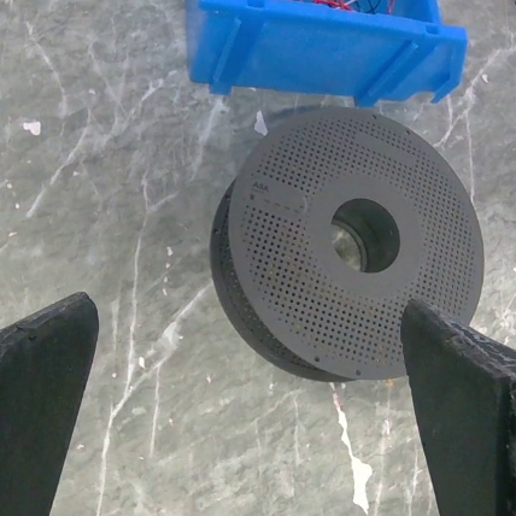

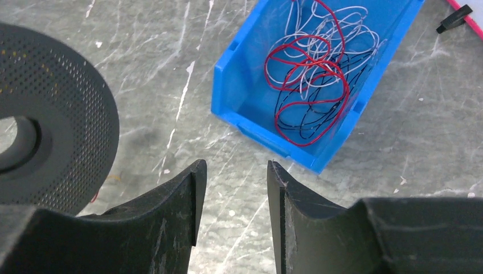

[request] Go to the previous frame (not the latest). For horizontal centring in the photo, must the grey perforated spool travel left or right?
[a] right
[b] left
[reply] [b] left
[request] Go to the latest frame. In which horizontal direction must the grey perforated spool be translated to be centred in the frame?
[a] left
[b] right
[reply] [b] right
